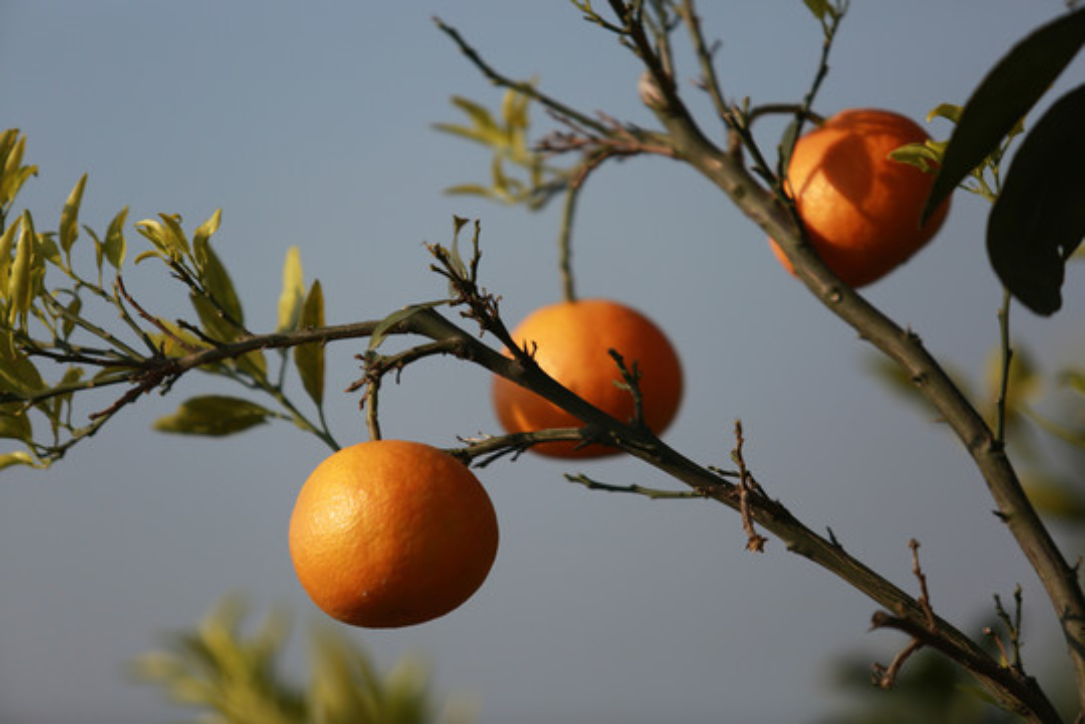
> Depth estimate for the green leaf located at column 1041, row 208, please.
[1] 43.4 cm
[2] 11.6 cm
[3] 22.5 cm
1
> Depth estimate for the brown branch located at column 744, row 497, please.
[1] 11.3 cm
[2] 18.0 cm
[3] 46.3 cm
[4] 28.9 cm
3
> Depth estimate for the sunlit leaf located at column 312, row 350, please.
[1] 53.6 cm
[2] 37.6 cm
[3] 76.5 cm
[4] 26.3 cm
1
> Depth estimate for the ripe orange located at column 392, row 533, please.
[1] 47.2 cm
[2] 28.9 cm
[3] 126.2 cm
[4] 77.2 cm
1
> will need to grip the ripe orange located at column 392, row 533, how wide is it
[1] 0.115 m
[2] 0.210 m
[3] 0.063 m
3
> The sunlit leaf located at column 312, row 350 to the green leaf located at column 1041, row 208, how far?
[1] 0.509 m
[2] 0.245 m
2
